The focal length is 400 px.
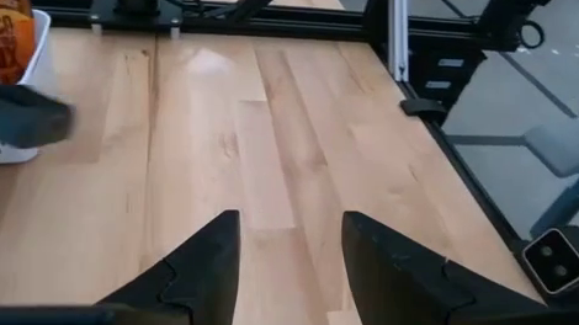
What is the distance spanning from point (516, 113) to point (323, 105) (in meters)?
2.104

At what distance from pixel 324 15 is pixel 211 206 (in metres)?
0.433

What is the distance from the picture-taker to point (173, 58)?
520mm

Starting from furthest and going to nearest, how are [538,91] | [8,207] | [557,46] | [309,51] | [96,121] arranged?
[557,46] → [538,91] → [309,51] → [96,121] → [8,207]

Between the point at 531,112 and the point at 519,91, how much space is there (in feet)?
0.671

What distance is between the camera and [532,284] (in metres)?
0.370

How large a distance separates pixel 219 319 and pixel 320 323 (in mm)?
243

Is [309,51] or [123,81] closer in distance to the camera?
[123,81]

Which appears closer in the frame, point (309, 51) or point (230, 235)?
point (230, 235)

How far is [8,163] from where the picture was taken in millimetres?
345

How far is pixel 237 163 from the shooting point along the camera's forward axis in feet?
1.329

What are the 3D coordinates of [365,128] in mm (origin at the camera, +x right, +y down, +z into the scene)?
(90, -41, 490)

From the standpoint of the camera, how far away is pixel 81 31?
52.8 cm

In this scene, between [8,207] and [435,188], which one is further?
[435,188]

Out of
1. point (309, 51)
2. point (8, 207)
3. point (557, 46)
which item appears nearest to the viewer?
point (8, 207)

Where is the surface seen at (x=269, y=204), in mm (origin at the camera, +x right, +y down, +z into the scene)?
(-20, 40, 374)

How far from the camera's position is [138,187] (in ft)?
1.172

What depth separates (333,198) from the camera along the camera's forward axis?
39.6cm

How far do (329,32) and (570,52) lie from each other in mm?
3149

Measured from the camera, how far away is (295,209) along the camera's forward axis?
0.376m

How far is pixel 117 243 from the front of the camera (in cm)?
31.3

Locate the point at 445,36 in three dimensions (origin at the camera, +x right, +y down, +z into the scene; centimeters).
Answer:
(25.7, -21.0, 68.3)

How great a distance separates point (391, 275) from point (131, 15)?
1.872 ft
